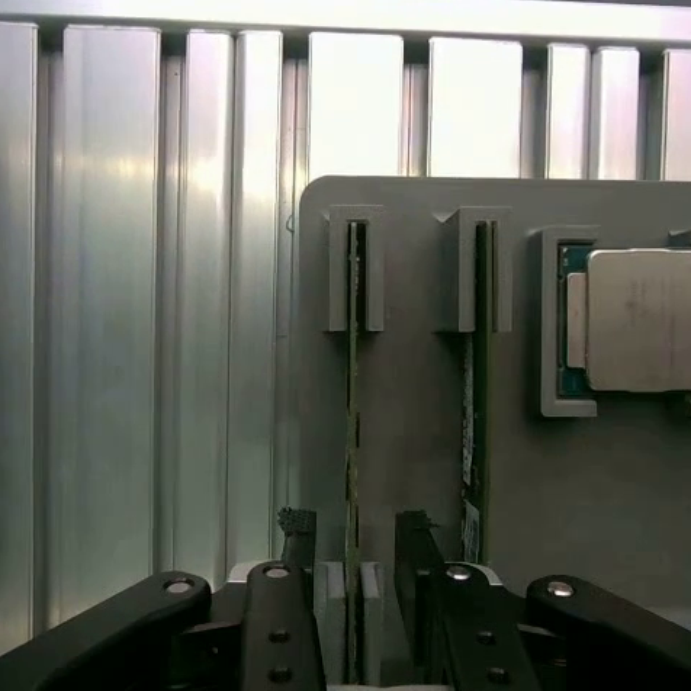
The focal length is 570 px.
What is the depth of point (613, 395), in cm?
18.3
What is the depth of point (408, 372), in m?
0.182
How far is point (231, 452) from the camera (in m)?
0.191
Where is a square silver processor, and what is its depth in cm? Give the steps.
Pixel: (648, 317)
Edges: (648, 248), (648, 391)
Apparent size = 391 - 248 = 143 px
Physical size ≈ 4.3 cm
Distance = focal length · physical size / apparent size = 570 · 4.3 / 143 = 17.1 cm
